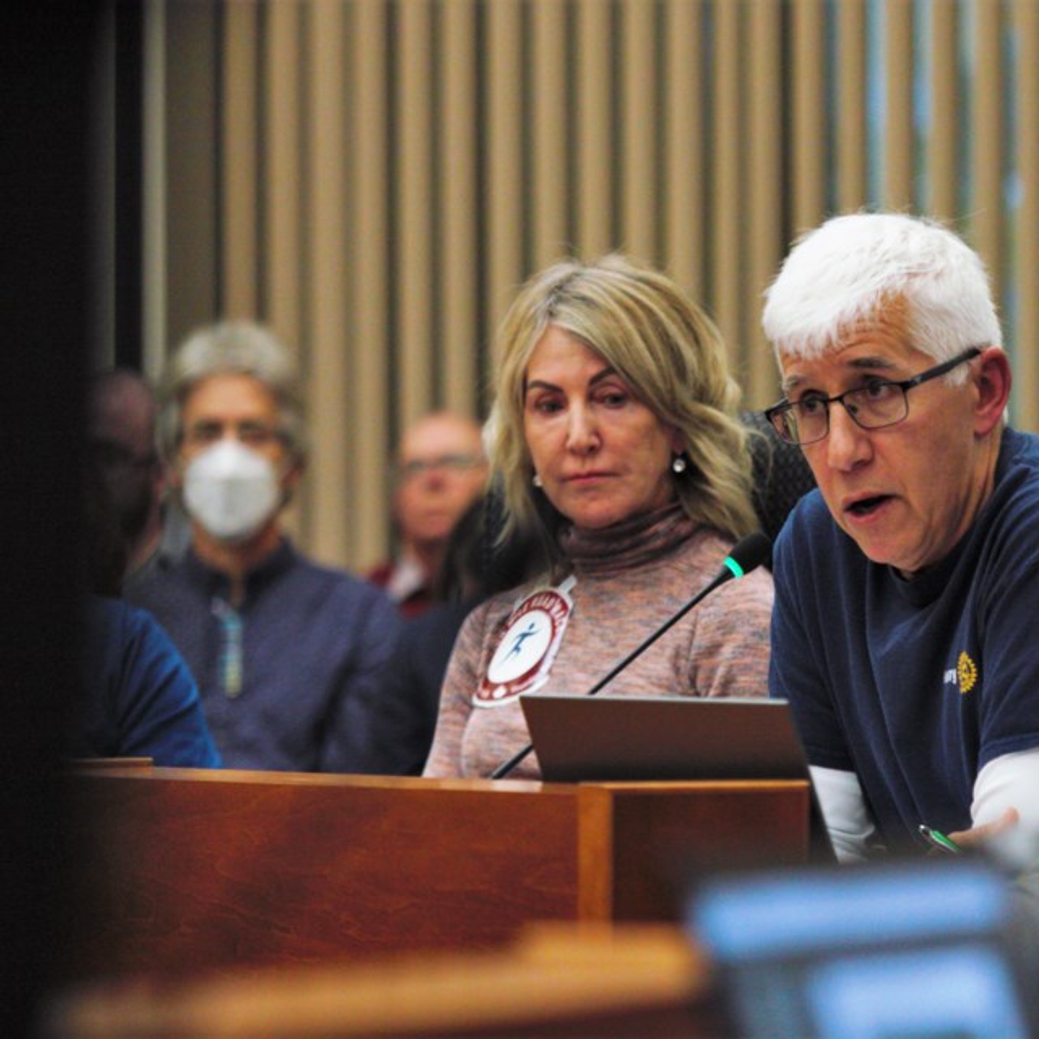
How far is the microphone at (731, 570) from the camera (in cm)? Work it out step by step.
Opposite edges: (492, 774), (772, 548)
Physical size across the view ≈ 27.4 cm
Size in pixels = sqrt((772 - 492)^2 + (774 - 548)^2) = 360 px
Focal length ≈ 7330 px
Distance from the camera = focal length * physical size / size in pixels = 7330 * 27.4 / 360 = 557.9 cm
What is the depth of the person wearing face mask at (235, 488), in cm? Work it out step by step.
Opposite edges: (187, 337), (365, 770)
Physical size across the view ≈ 40.9 cm
Size in pixels = sqrt((365 - 187)^2 + (770 - 337)^2) = 468 px
Distance from the camera = focal length * physical size / size in pixels = 7330 * 40.9 / 468 = 640.6 cm
